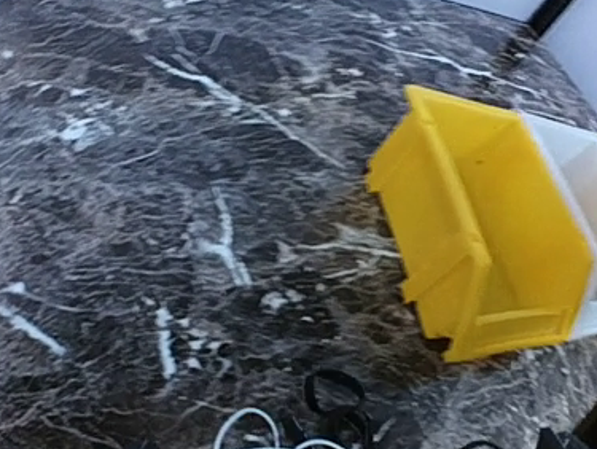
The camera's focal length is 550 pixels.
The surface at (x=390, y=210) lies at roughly 15.2 inches from the camera.
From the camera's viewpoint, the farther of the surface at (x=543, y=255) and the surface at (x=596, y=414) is the surface at (x=543, y=255).
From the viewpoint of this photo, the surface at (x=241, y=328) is 11.7 inches away.
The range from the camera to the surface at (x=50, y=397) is 9.2 inches.
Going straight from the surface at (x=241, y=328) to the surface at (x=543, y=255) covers 9.0 inches.
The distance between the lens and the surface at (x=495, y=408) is 13.3 inches.
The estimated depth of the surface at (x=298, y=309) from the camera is 12.6 inches.
